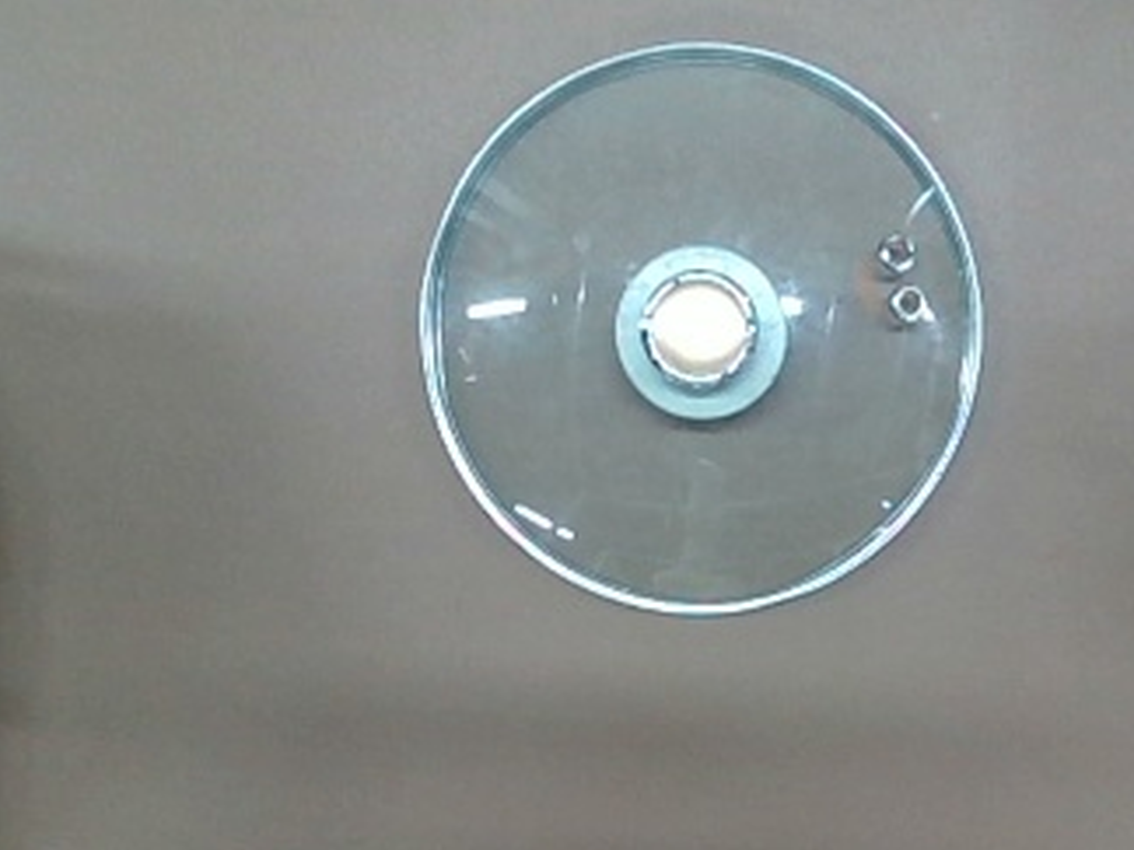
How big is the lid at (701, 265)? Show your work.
Physical span ≈ 24.2 cm
Edges: (701, 47), (701, 613)
Span in pixels = 613 − 47 = 566 px
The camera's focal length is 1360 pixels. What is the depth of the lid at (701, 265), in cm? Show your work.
Distance from the camera = focal length × physical span ÷ span in pixels = 1360 × 24.2 ÷ 566 = 58.1 cm
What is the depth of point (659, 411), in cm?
59.4
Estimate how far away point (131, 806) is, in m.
0.622
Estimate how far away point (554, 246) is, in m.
0.583
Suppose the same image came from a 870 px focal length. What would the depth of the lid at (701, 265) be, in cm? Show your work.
Distance from the camera = focal length × physical span ÷ span in pixels = 870 × 24.2 ÷ 566 = 37.2 cm
